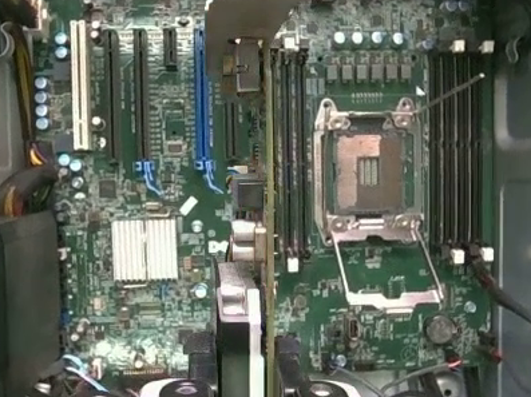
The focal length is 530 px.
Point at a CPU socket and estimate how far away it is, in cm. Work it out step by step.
Location: (368, 153)
Endpoints: (367, 111), (367, 237)
Apparent size = 237 - 111 = 126 px
Actual size ≈ 8.7 cm
Depth = focal length * actual size / apparent size = 530 * 8.7 / 126 = 36.6 cm
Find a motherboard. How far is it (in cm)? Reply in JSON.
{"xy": [383, 76], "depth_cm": 36.8}
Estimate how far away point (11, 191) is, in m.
0.29
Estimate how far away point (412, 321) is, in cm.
37.7
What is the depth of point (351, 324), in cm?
36.2
